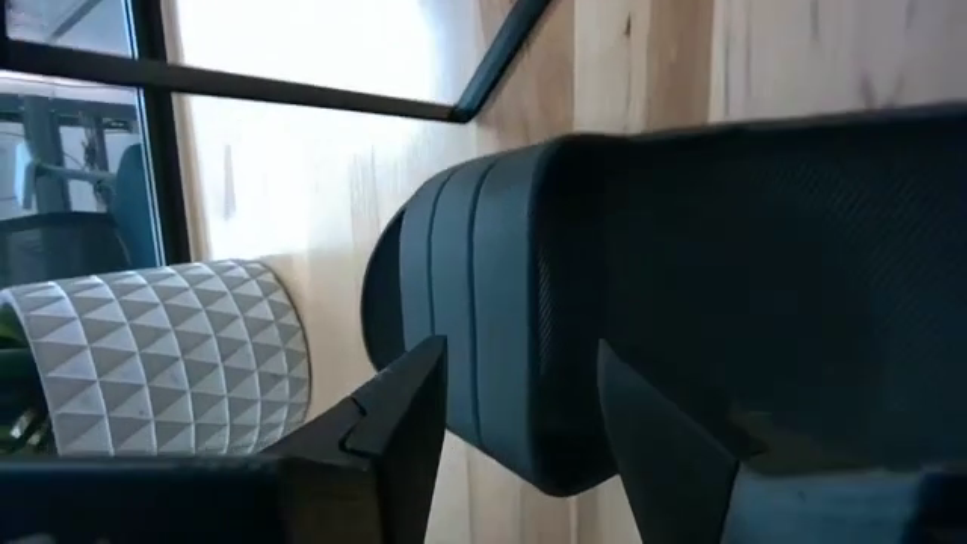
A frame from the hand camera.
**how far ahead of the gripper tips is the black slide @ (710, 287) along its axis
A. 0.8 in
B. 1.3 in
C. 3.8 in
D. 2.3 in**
A.

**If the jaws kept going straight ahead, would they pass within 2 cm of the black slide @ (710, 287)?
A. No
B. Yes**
A.

